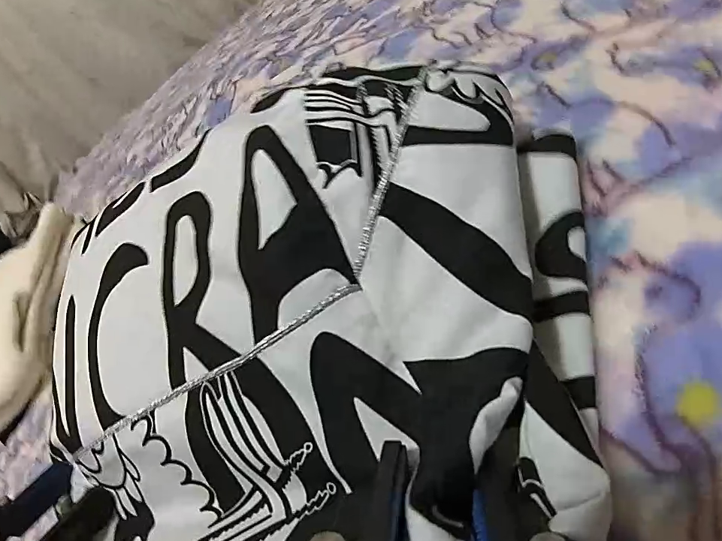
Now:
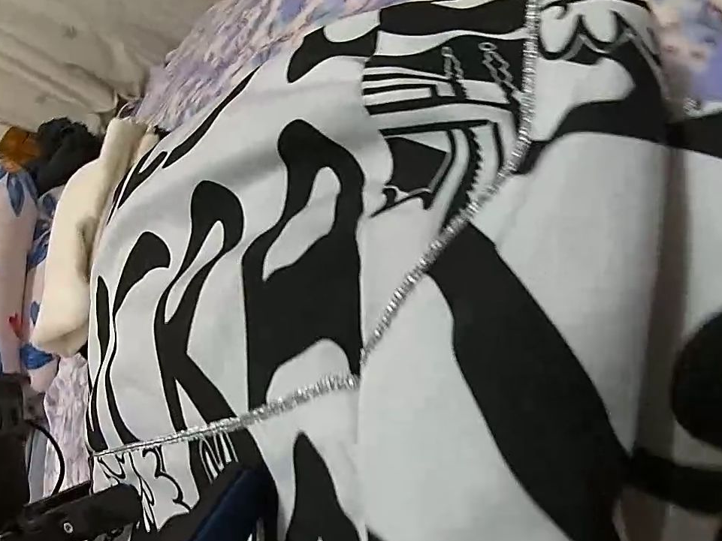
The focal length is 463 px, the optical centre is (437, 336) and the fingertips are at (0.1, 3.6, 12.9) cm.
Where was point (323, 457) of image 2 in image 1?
[348, 340]
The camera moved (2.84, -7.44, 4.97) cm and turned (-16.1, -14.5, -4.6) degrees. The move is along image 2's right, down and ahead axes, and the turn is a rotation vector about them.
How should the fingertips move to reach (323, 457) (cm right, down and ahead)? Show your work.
In image 1: (348, 340)
Lens distortion: small
Without the rotation = (348, 340) rotated by (16.1, 14.5, 4.6) degrees = (471, 204)
Shift in y = 204 - 457 = -253 px
Pixels from centre = 204 - 336 = -132 px
Depth = (focal length * move down - pixels from centre * move ahead) / shift = (463 * (-7.44) - (-132) * 4.97) / (-253) = (-3444.72 - (-656.04)) / (-253) = -2788.68 / (-253) = 11.0 cm
Right of the camera: about -2.8 cm
Down from the camera: about 3.0 cm
Offset = (right, down, depth) - fingertips = (-2.8, 3.0, 11.0) - (0.1, 3.6, 12.9) = (-2.9, -0.6, -1.9) cm
Between the fingers? maybe
